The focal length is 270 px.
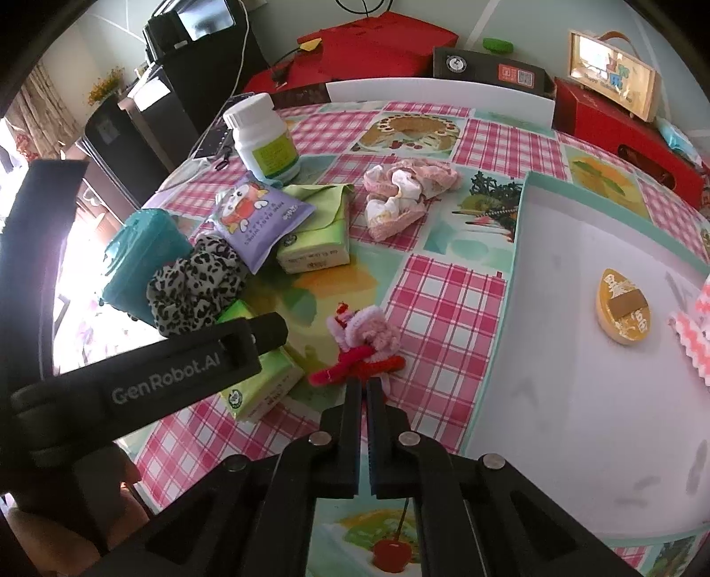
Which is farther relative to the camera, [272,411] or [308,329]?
[308,329]

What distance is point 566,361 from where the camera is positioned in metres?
0.12

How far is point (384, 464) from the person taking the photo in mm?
70

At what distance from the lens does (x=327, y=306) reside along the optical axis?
0.583ft

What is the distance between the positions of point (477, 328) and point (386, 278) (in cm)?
6.7

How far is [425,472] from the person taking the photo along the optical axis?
6.3cm

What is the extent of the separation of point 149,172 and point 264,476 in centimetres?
83.5

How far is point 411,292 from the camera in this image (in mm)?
169

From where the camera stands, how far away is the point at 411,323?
15.9cm

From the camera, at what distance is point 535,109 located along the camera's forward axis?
26.3 cm

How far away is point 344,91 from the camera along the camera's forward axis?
1.284ft

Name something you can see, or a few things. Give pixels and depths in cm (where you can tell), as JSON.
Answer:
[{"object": "white bottle", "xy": [263, 136], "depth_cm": 21.6}, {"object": "white lidded tray", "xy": [577, 355], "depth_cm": 12.3}, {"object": "pink zigzag cloth", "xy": [691, 329]}]

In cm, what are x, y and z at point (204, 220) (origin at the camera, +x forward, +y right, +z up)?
(27.6, -18.6, 11.1)

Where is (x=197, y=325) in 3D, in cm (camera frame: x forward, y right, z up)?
(16.7, -11.4, -0.9)

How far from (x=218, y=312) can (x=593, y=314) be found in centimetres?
25.7

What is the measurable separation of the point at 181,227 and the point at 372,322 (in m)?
0.30

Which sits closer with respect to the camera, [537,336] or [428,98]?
[537,336]

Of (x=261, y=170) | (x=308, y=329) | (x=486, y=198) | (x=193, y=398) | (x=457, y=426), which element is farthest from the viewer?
(x=261, y=170)
